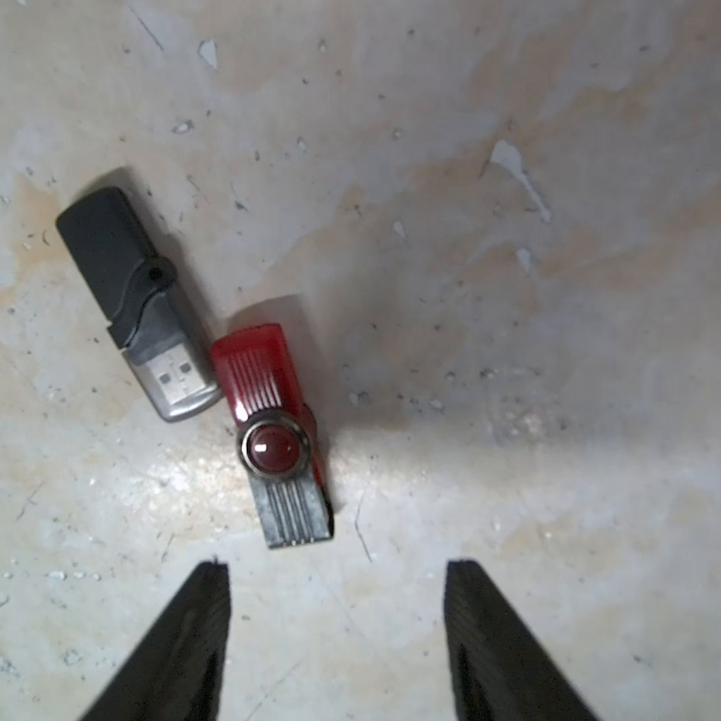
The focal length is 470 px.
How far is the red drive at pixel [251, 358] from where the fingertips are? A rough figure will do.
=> roughly 2 inches
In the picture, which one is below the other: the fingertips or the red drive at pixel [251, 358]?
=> the fingertips
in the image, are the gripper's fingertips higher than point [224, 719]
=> yes
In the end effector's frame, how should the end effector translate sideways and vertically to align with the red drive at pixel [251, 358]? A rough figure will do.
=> left 1 inch, then up 1 inch
